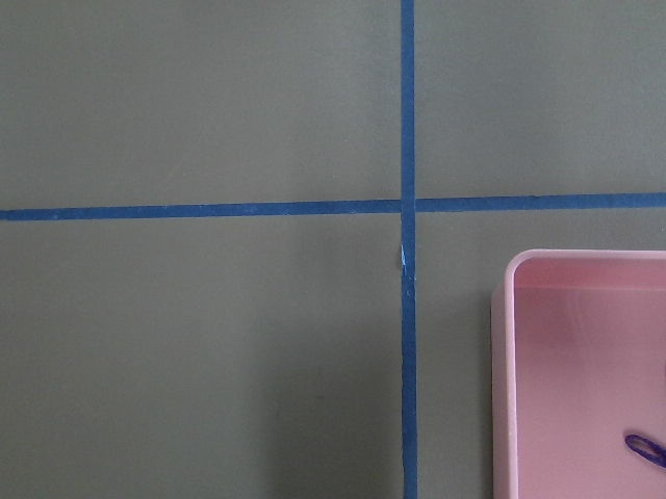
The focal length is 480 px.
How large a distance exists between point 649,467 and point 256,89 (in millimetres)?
380

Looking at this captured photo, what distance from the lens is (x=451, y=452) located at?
324 millimetres

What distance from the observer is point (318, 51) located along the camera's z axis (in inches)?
14.93

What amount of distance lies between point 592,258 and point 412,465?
0.185m

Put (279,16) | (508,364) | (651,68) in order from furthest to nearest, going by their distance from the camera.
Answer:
(279,16), (651,68), (508,364)

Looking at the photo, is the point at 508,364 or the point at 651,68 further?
the point at 651,68

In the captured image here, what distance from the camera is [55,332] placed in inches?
14.97

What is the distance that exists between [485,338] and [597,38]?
0.759ft

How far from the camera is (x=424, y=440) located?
0.327 m

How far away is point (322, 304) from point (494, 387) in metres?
0.129

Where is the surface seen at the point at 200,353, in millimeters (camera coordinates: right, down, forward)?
(-100, 79, 359)

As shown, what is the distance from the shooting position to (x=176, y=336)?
1.195 ft

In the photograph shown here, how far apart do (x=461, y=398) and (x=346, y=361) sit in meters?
0.083

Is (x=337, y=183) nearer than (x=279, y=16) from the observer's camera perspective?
Yes

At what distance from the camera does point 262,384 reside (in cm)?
34.9

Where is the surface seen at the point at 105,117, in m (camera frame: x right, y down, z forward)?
(-0.190, -0.108, 0.400)

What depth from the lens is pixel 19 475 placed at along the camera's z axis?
0.368 metres

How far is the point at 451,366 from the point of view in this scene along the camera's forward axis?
0.331 metres

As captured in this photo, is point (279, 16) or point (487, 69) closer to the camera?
point (487, 69)

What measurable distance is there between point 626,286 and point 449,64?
0.200 metres

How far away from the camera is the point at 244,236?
368 mm

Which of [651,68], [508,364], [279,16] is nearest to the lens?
[508,364]

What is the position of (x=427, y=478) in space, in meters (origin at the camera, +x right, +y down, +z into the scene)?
(0.062, 0.156, 0.324)
